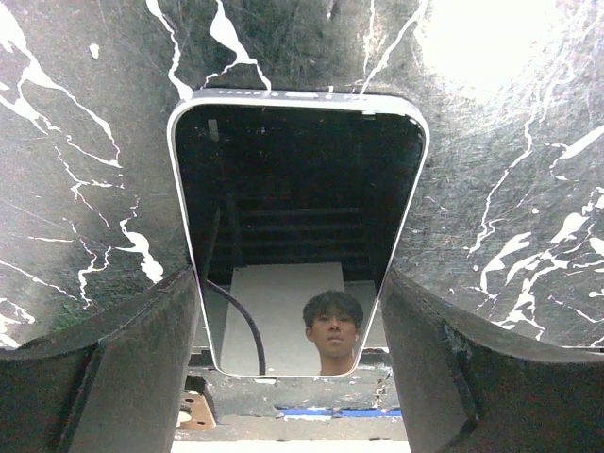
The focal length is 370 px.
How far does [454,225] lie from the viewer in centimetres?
13.1

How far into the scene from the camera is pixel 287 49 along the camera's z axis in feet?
0.29

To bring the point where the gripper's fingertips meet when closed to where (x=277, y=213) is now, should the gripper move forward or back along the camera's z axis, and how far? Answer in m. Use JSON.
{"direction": "back", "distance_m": 0.032}

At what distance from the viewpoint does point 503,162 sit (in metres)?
0.11

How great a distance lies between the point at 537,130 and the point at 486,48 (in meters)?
0.03

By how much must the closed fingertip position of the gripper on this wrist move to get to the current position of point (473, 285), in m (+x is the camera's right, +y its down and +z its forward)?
(0.077, 0.005, 0.006)

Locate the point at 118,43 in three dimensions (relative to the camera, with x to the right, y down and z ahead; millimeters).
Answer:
(-43, -45, 89)

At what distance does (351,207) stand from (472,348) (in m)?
0.06

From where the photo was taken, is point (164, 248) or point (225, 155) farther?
point (164, 248)

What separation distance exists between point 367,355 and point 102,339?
0.17 meters

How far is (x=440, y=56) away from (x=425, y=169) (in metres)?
0.03

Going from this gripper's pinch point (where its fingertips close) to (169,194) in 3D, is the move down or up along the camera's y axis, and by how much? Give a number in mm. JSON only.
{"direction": "up", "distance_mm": 30}

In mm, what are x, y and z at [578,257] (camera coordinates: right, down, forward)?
(111, 11, 143)

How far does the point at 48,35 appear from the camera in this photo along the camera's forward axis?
8.8 centimetres

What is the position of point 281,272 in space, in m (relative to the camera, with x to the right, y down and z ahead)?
(-0.005, 0.016, 0.136)

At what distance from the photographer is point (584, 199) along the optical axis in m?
0.12

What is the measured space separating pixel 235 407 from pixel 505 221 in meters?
0.21

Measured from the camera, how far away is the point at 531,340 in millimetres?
76

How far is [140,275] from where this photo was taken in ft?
0.50

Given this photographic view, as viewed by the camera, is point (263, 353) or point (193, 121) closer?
point (193, 121)

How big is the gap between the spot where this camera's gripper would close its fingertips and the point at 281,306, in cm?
1.3

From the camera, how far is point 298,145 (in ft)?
0.33

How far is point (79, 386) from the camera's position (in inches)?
2.49

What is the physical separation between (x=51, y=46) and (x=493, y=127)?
0.12 metres

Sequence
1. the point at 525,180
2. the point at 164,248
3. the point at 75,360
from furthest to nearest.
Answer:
the point at 164,248, the point at 525,180, the point at 75,360

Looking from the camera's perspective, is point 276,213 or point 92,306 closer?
point 276,213

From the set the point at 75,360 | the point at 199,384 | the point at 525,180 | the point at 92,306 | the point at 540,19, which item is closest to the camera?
the point at 75,360
